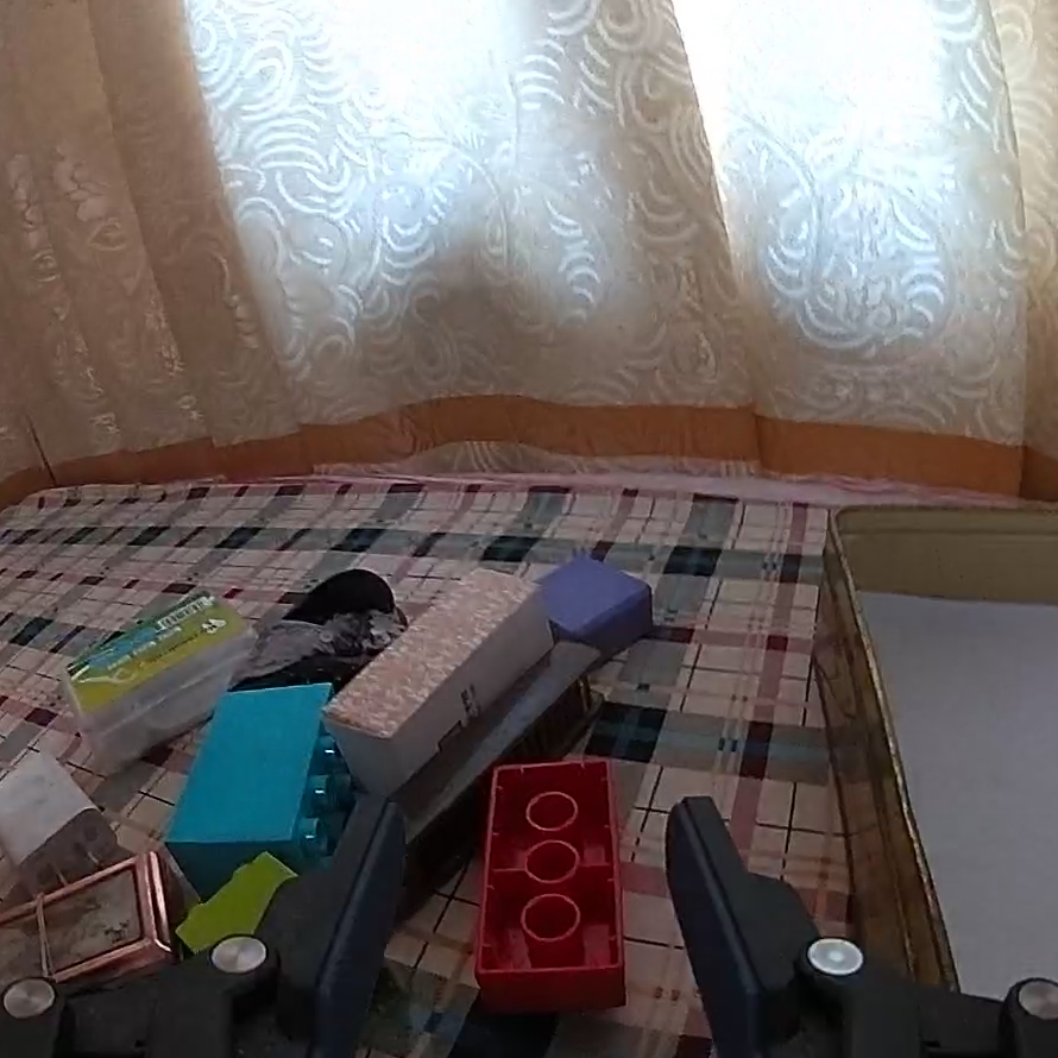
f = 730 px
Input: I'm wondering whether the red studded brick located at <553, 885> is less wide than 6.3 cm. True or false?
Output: True.
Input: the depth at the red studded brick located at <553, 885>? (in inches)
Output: ~6.2 in.
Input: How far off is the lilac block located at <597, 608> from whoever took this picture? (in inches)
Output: ~10.0 in.
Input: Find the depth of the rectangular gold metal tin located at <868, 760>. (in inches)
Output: ~6.0 in.
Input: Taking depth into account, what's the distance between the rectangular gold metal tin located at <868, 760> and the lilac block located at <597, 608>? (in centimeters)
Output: ~11.9 cm.
